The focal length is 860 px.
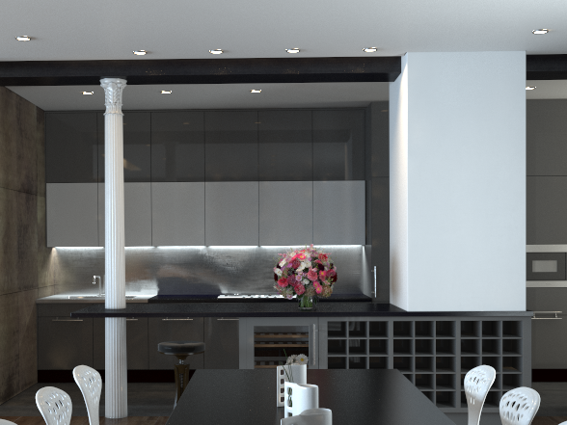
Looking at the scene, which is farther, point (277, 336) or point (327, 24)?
point (277, 336)

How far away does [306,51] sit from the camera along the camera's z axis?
6835mm

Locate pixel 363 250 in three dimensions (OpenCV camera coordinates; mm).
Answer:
(914, 437, 9909)

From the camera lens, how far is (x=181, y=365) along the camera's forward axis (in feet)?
22.0

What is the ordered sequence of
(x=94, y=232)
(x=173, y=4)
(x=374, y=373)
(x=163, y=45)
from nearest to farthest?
(x=374, y=373) → (x=173, y=4) → (x=163, y=45) → (x=94, y=232)

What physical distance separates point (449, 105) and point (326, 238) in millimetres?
2972

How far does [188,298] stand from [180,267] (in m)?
0.79

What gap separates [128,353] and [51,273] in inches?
57.8

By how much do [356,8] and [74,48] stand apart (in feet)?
7.53

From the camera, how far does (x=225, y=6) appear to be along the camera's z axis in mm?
5518

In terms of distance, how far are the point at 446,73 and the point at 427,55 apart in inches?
8.3

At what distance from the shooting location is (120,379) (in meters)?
7.18

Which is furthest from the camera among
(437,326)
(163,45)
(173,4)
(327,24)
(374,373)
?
(437,326)

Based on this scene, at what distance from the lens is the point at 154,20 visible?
5.83 meters

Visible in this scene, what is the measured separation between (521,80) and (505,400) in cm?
370

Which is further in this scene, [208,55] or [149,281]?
[149,281]

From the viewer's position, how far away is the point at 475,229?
6.88 meters

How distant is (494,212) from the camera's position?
689 cm

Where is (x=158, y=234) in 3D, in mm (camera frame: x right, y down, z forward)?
(-1395, 248, 9497)

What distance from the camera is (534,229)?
916cm

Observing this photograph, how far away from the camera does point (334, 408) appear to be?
3844 mm

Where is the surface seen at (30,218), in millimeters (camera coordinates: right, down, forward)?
(-2657, 59, 8868)

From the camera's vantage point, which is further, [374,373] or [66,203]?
[66,203]
